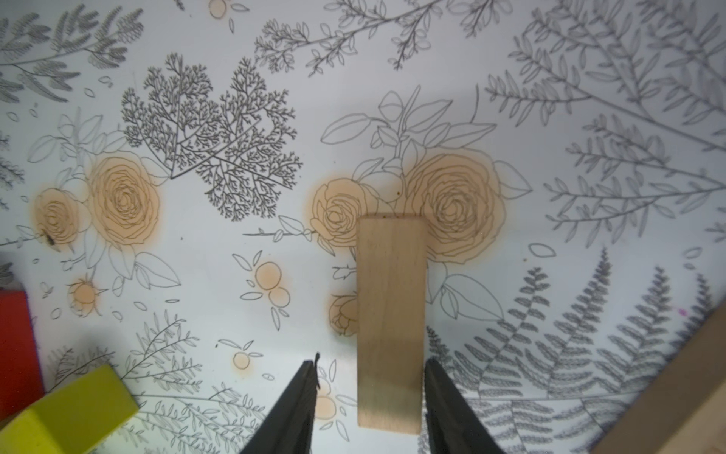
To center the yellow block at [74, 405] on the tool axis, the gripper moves 13.6 centimetres left and 3.3 centimetres down.
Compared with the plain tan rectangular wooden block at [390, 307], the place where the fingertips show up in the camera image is lower.
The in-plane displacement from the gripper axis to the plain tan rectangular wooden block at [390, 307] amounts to 0.8 centimetres right and 2.4 centimetres up.
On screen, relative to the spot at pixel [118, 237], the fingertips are lower.
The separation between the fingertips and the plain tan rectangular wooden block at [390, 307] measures 2.6 centimetres.
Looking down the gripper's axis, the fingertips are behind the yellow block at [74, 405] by 0.7 centimetres.
